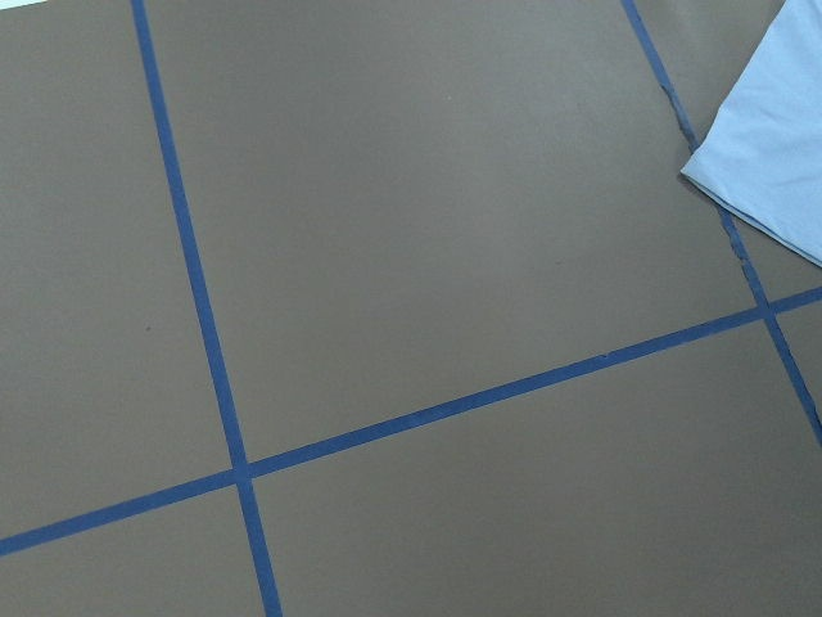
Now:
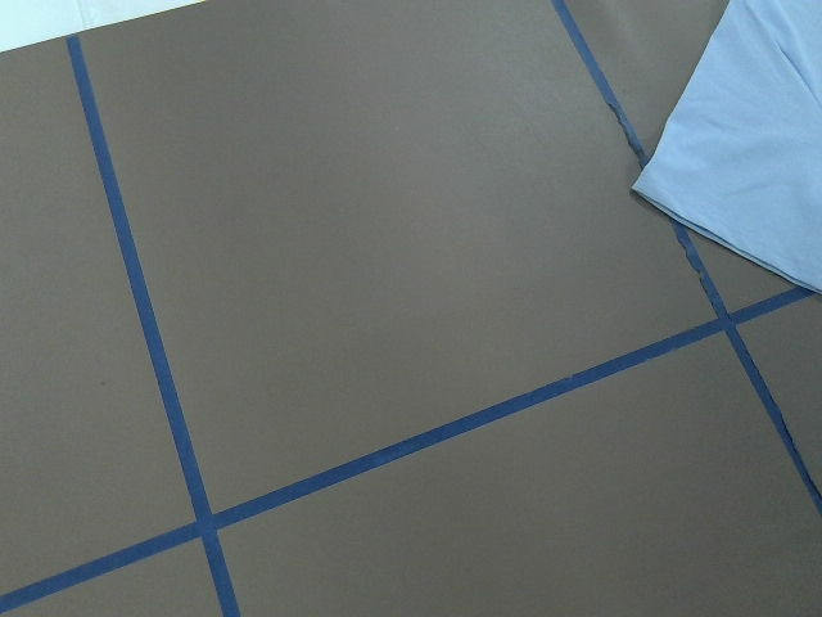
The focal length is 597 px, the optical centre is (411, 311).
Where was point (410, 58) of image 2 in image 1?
[466, 28]
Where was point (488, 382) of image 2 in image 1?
[526, 353]
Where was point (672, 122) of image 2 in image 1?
[724, 109]
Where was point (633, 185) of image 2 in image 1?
[682, 169]
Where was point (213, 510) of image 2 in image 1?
[249, 460]
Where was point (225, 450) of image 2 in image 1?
[264, 401]
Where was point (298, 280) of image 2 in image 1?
[344, 241]
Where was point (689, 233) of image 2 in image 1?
[734, 220]
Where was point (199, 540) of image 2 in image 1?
[234, 487]
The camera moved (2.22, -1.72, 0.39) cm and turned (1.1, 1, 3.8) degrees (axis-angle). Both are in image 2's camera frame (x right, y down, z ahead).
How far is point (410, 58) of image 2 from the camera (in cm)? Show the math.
In image 1: (466, 28)
Lens distortion: small
With the camera's turn undone = (466, 28) rotated by (-1.1, -1, -3.8) degrees = (437, 40)
Parallax in x = 437 - 410 = 27 px
Pixels from centre = 437 - 411 = 26 px
Depth = (focal length * move right - pixels from centre * move ahead) / parallax = (597 * 2.22 - 26 * 0.39) / 27 = (1325.34 - 10.14) / 27 = 1315.2 / 27 = 48.7 cm
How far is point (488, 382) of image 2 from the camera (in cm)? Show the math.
In image 1: (526, 353)
Lens distortion: small
With the camera's turn undone = (526, 353) rotated by (-1.1, -1, -3.8) degrees = (518, 357)
Parallax in x = 518 - 488 = 30 px
Pixels from centre = 518 - 411 = 107 px
Depth = (focal length * move right - pixels from centre * move ahead) / parallax = (597 * 2.22 - 107 * 0.39) / 30 = (1325.34 - 41.73) / 30 = 1283.61 / 30 = 42.8 cm
